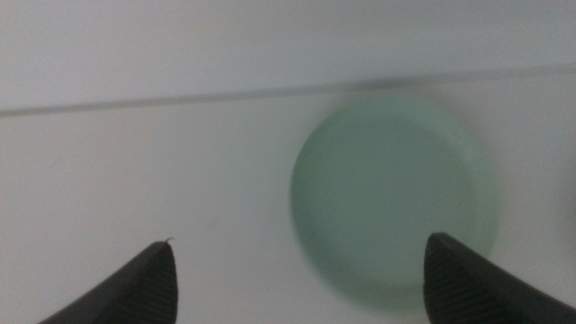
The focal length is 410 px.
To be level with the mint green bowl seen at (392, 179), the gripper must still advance 25 centimetres.
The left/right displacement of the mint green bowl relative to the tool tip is 9 centimetres to the right.
